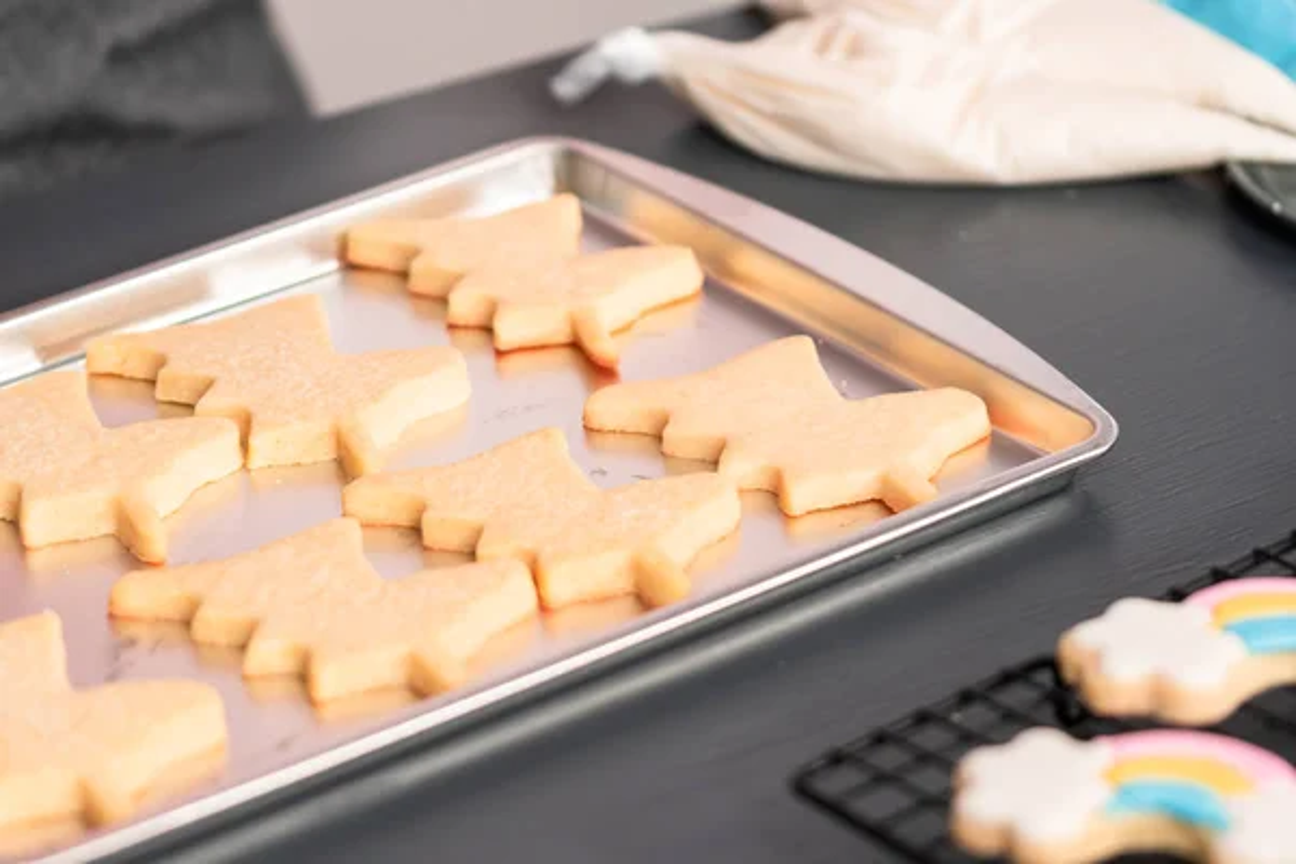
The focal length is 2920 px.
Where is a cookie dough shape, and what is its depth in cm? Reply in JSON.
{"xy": [335, 610], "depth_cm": 59.6}
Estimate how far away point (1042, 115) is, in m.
0.802
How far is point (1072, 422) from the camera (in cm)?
65.9
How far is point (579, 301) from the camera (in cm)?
73.1
